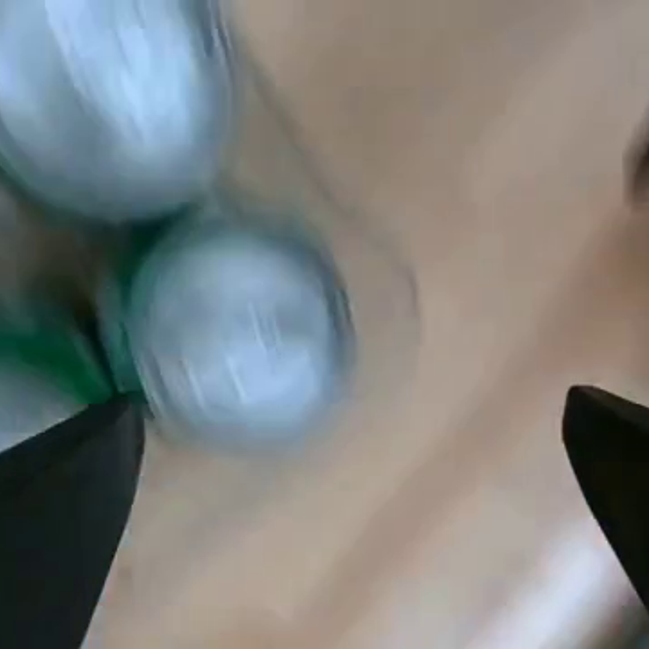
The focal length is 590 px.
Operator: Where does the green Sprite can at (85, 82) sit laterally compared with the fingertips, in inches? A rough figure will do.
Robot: 2 inches to the left
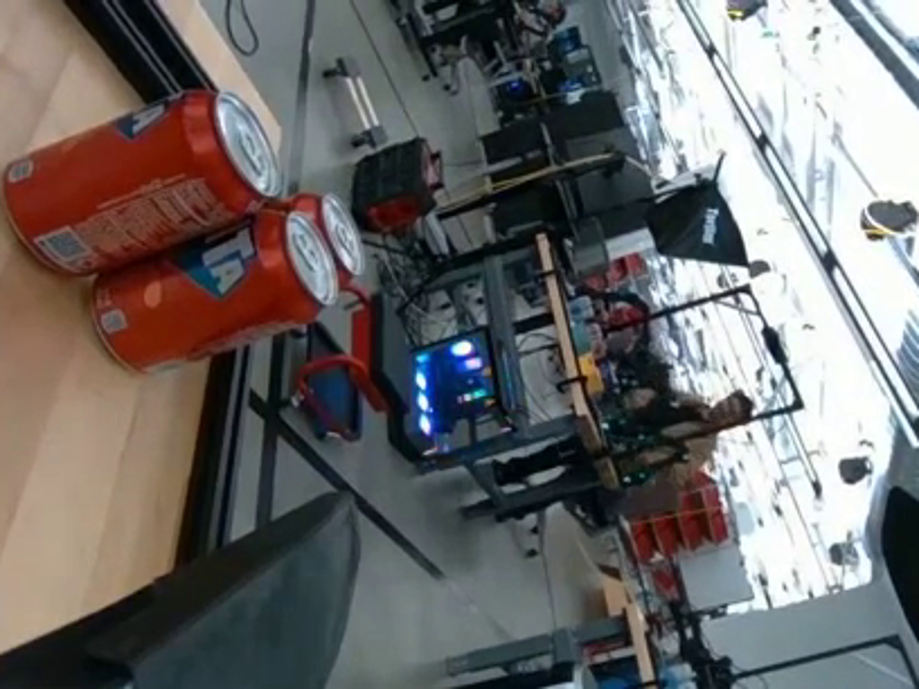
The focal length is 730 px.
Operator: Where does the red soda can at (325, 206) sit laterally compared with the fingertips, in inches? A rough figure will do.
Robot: 6 inches to the left
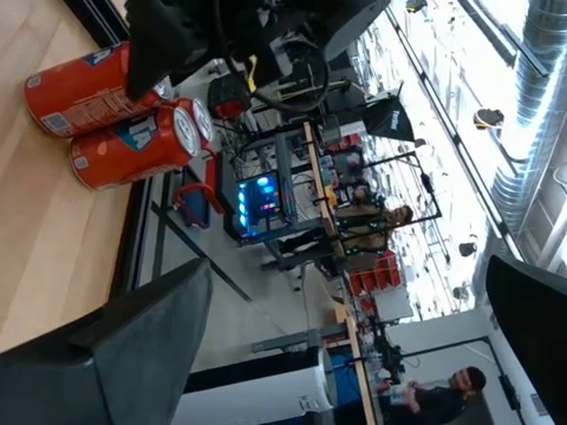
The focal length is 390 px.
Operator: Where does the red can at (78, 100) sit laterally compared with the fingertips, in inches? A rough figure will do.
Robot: 9 inches to the left
